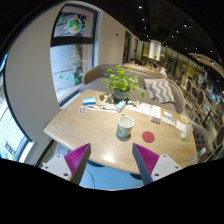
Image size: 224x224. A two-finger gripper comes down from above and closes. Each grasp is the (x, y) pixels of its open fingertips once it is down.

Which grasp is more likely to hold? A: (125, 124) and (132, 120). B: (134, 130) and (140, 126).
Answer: A

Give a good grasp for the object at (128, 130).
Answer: [[116, 124], [132, 129]]

